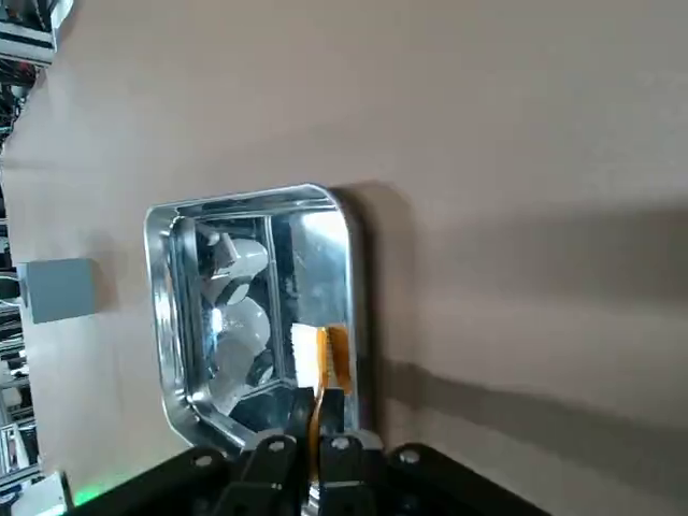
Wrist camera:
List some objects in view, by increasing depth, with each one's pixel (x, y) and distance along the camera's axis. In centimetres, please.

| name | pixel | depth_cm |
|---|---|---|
| silver metal tray | [231, 276] | 31.1 |
| gray box | [52, 289] | 61.4 |

